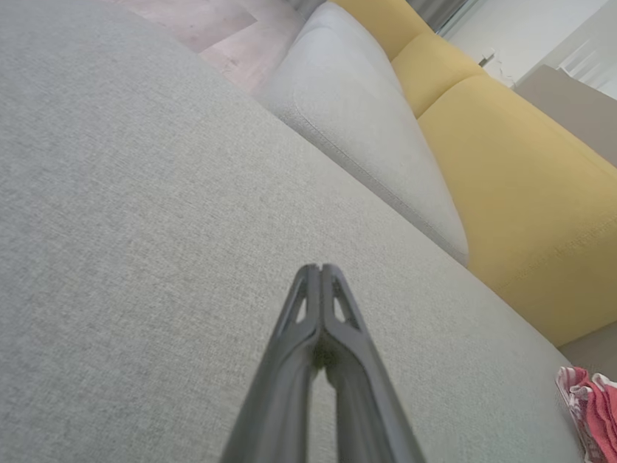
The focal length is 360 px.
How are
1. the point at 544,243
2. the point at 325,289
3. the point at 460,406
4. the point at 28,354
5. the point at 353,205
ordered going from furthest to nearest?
1. the point at 544,243
2. the point at 353,205
3. the point at 460,406
4. the point at 28,354
5. the point at 325,289

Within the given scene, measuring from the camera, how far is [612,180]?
724 millimetres

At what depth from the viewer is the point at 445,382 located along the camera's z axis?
0.30 meters

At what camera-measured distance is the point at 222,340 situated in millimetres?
199

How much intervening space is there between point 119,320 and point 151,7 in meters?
1.53

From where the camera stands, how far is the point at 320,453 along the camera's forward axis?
0.20 meters

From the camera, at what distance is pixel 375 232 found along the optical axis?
1.321 feet

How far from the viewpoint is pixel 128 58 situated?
0.32 metres

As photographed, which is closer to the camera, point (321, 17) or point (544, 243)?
point (544, 243)

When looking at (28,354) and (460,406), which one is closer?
(28,354)

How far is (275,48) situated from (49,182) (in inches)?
86.37

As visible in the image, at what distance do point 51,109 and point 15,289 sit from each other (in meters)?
0.13

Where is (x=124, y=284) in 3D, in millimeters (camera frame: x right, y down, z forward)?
(-93, 27, 183)

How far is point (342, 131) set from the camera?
68.8 centimetres

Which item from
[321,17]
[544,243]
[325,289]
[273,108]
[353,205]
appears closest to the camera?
[325,289]

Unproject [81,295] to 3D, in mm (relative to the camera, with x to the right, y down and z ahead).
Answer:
(-106, 30, 168)

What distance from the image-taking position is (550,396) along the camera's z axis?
44.0cm

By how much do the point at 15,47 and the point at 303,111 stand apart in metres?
0.47

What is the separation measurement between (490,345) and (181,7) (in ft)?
5.67

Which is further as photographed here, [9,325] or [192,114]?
[192,114]

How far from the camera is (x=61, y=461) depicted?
13.3 cm

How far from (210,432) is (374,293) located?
18.6 centimetres

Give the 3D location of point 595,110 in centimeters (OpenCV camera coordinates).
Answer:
(104.2, -44.2, 126.4)
